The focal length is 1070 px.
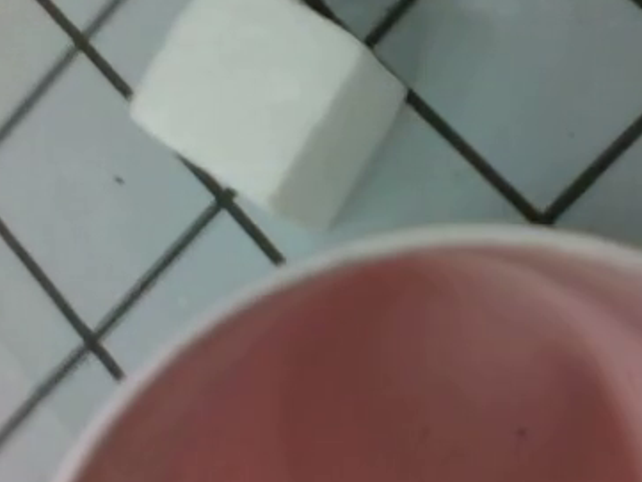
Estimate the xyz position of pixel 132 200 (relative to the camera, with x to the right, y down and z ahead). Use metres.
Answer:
(-0.044, -0.010, 0.251)

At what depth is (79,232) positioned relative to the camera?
254 mm

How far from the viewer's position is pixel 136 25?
0.837 feet

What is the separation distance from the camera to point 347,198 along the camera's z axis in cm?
23.2

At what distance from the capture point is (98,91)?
10.21 inches

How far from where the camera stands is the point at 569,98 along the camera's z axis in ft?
0.739

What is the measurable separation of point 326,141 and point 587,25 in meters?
0.063

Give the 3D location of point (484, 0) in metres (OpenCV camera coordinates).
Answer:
(0.036, -0.052, 0.232)

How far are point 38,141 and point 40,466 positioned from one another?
77 mm

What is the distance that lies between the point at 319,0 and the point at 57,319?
0.097 metres

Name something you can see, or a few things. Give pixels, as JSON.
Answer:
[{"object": "cup", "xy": [447, 445]}]

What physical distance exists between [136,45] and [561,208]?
0.107 m

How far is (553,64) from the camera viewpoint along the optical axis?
0.228m

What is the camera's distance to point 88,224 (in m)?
0.253

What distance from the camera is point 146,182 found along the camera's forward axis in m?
0.250
